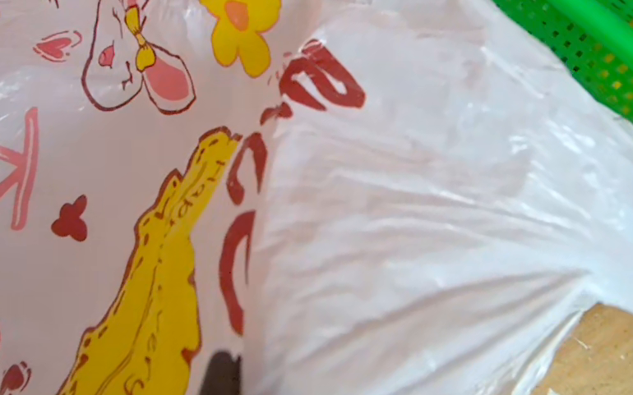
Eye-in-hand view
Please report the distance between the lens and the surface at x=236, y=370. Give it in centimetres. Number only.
9
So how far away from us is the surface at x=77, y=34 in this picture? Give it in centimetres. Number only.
24
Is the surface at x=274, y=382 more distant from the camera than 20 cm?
No.
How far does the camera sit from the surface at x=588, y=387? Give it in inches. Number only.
12
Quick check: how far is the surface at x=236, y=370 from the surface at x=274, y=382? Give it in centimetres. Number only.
1
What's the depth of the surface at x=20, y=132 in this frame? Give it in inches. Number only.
9
